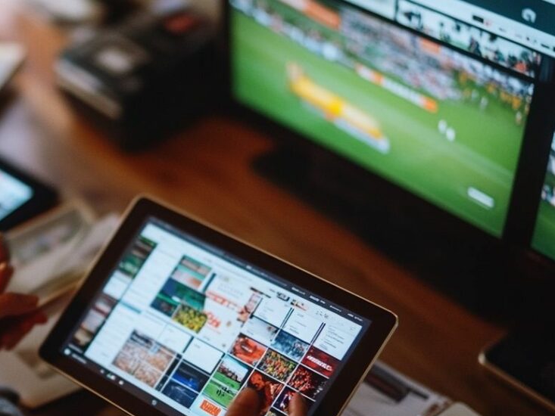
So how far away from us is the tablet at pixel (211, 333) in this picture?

Approx. 74.8 centimeters

